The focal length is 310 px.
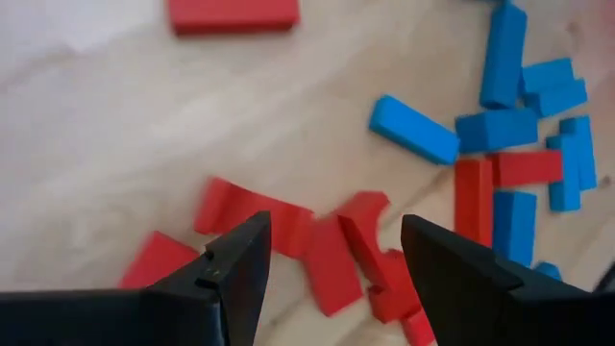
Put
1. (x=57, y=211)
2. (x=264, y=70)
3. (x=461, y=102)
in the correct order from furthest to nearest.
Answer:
(x=461, y=102) → (x=264, y=70) → (x=57, y=211)

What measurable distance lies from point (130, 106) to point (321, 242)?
0.14 metres

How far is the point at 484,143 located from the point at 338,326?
0.18m

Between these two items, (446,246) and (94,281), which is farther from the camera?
(94,281)

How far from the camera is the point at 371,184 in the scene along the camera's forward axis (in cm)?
23.2

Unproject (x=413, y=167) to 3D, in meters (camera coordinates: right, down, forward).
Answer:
(0.082, -0.007, 0.247)

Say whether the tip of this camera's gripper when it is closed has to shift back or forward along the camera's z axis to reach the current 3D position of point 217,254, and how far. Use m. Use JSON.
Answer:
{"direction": "back", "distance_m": 0.037}

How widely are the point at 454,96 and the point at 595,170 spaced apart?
0.636 feet

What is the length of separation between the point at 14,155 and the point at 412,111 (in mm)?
237

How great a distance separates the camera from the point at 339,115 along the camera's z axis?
221 mm

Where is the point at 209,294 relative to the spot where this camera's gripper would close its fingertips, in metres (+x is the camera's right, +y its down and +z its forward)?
(-0.029, 0.003, -0.053)

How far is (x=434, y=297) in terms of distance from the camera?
85mm

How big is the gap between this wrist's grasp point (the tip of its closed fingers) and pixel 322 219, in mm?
95

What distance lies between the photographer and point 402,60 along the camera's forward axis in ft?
0.80

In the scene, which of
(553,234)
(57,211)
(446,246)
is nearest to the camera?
(446,246)

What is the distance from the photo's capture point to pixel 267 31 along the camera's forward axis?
0.20 metres

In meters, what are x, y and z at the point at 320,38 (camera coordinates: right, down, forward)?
(0.007, -0.095, 0.216)

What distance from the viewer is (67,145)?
16.0cm

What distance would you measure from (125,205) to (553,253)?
390 mm

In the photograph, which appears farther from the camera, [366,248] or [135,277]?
[366,248]

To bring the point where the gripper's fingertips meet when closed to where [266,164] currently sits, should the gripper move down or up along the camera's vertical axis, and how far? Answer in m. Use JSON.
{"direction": "up", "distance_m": 0.026}

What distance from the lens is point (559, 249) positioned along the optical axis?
1.063 ft

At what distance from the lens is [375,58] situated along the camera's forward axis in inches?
9.19

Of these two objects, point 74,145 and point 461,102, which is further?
point 461,102

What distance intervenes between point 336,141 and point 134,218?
0.443ft

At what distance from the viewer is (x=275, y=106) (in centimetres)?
20.3

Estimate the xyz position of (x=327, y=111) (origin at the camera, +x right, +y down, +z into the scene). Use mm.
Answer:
(12, -45, 218)
